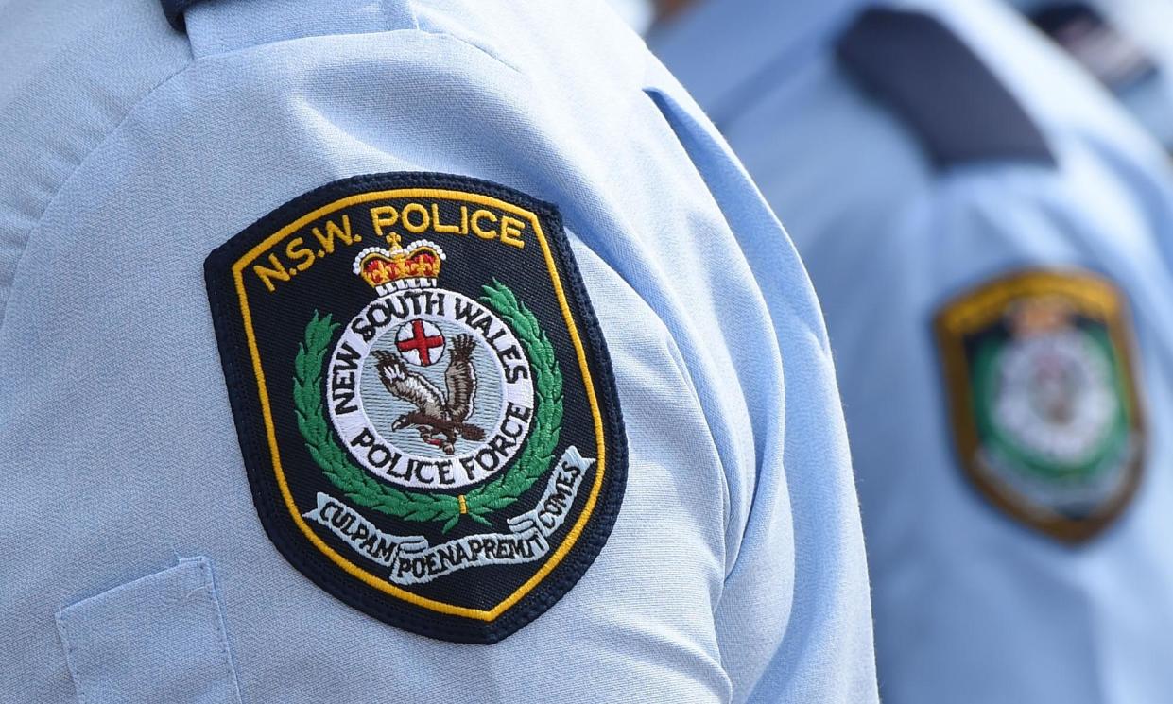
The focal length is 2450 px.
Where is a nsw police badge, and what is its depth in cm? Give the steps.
Pixel: (420, 399)
Edges: (332, 184), (519, 625)
Apparent span = √((519 - 332)² + (625 - 184)²) = 479 px
Physical span ≈ 10.3 cm
Distance from the camera = focal length · physical span / apparent span = 2450 · 10.3 / 479 = 52.7 cm
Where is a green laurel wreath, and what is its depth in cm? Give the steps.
Pixel: (418, 500)
Edges: (302, 437), (560, 416)
Apparent span = √((560 - 302)² + (437 - 416)²) = 259 px
Physical span ≈ 5.6 cm
Distance from the camera = focal length · physical span / apparent span = 2450 · 5.6 / 259 = 53.0 cm
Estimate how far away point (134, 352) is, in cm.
51.7
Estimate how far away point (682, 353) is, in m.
0.575
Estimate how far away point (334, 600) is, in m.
0.520
